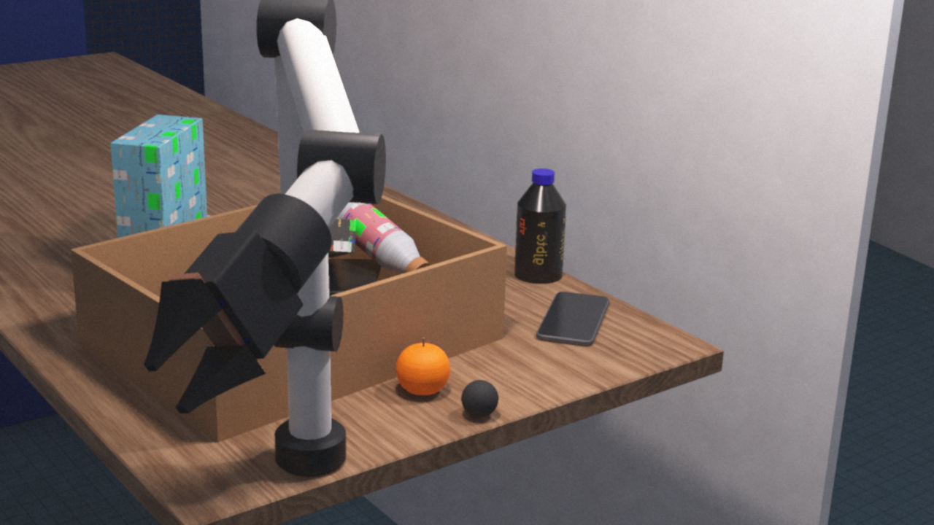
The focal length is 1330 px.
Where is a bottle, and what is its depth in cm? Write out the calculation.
Position in the image: (540, 231)
Edge pixels: (538, 283), (543, 168)
Span in pixels = √((543 - 538)² + (283 - 168)²) = 115 px
True span ≈ 15.3 cm
Distance from the camera = focal length · true span / span in pixels = 1330 · 15.3 / 115 = 176.9 cm
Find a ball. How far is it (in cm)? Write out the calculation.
Position in the image: (479, 398)
Edge pixels: (461, 398), (498, 398)
Span in pixels = 498 - 461 = 37 px
True span ≈ 3.8 cm
Distance from the camera = focal length · true span / span in pixels = 1330 · 3.8 / 37 = 136.6 cm
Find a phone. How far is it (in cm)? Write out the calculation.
Position in the image: (573, 319)
Edge pixels: (545, 315), (601, 322)
Span in pixels = √((601 - 545)² + (322 - 315)²) = 56 px
True span ≈ 7.0 cm
Distance from the camera = focal length · true span / span in pixels = 1330 · 7.0 / 56 = 166.2 cm
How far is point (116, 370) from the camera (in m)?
1.50
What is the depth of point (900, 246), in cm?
438.1
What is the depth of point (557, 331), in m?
1.61
